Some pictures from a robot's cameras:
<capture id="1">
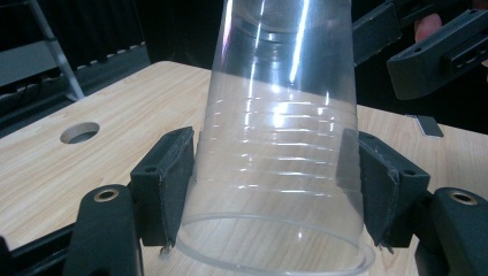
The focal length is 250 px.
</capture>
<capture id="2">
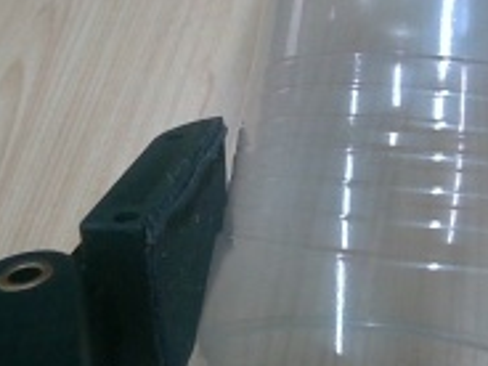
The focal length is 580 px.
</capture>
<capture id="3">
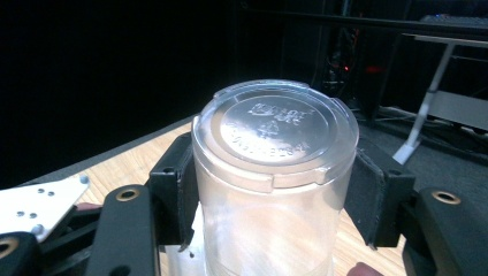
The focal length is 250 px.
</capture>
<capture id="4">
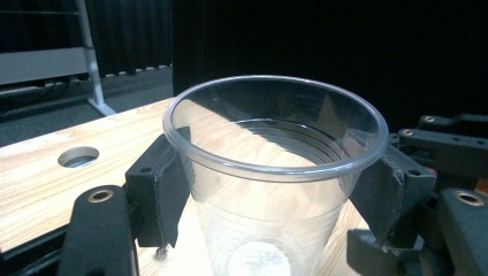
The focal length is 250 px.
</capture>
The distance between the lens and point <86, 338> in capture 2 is 0.064 meters.
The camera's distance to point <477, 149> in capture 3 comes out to 1.514 meters.
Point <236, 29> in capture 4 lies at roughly 1.187 meters from the camera.
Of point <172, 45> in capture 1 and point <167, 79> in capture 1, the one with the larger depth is point <172, 45> in capture 1.
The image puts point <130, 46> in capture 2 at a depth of 0.261 meters.
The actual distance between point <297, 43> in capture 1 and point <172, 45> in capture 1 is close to 1.451 meters.
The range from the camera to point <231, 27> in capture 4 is 1.204 meters.
